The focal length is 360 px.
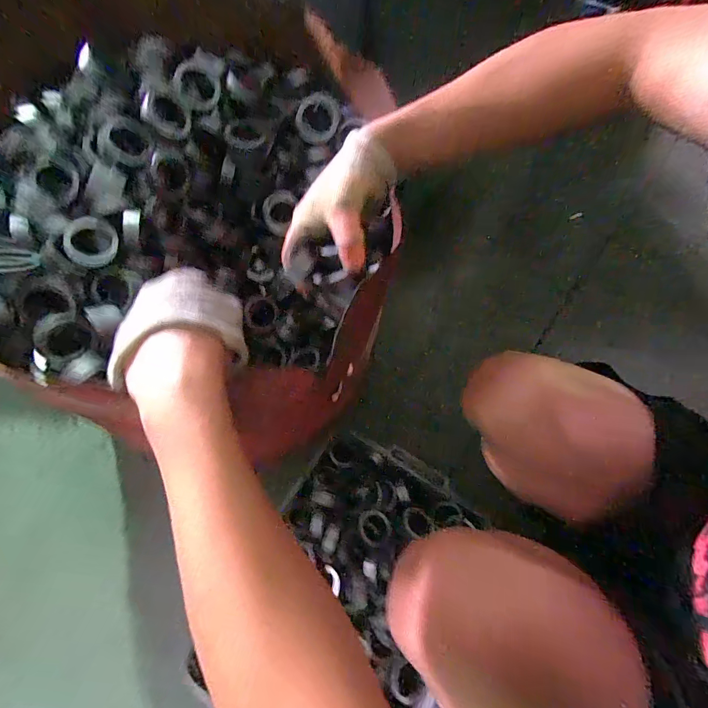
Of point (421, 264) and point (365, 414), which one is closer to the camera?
point (421, 264)

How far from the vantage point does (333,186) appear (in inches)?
12.11

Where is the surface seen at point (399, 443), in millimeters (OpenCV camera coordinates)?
(78, 154, 620)

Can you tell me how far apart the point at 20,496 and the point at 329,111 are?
1055 millimetres

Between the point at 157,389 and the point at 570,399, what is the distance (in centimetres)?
35.7

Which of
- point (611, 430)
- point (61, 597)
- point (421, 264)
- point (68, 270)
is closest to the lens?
point (611, 430)

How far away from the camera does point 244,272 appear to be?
20.75 inches

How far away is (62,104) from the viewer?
0.41 m

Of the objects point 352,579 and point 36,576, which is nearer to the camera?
point 352,579

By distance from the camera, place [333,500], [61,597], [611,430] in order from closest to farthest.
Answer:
[611,430]
[333,500]
[61,597]

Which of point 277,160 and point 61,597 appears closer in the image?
point 277,160

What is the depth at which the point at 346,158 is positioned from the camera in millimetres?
309

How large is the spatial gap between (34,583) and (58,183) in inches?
33.13

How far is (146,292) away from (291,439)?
402 millimetres

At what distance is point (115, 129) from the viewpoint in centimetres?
40.7

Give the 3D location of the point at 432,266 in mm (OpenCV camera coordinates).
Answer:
(108, -120, 492)

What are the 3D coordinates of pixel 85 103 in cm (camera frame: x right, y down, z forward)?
(-31.9, -29.8, 41.6)

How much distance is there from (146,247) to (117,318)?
9.6cm

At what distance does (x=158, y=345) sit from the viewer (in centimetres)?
22.8

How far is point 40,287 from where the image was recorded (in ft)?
1.23

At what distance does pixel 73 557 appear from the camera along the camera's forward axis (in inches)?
31.96

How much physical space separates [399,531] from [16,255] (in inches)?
23.84

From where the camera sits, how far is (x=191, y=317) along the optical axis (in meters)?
0.23
